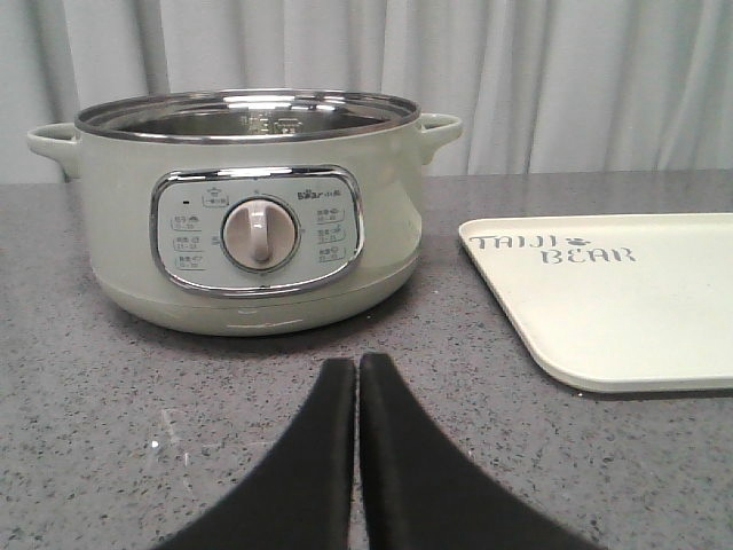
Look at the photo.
Point to the pot, then give the depth in inches.
(x=246, y=219), 12 inches
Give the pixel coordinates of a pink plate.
There isn't a pink plate in this view.
Does this frame include the tray? (Y/N)
Y
From the camera's point of view, is point (x=277, y=413) more than 6 inches away? (Y/N)
Y
Distance from point (x=502, y=76) to point (x=446, y=269)?
14 inches
